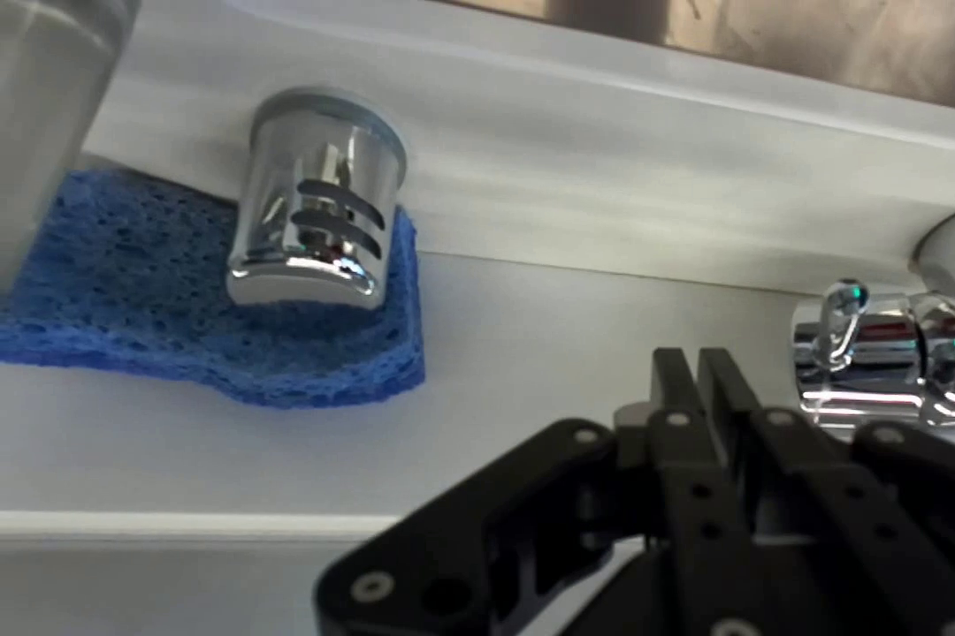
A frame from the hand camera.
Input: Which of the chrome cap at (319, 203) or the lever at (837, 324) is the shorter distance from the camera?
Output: The chrome cap.
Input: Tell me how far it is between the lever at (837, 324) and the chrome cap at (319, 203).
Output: Approx. 156 millimeters.
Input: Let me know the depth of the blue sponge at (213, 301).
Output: Approx. 187 millimeters.
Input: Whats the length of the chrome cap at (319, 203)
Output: Approx. 59 millimeters.
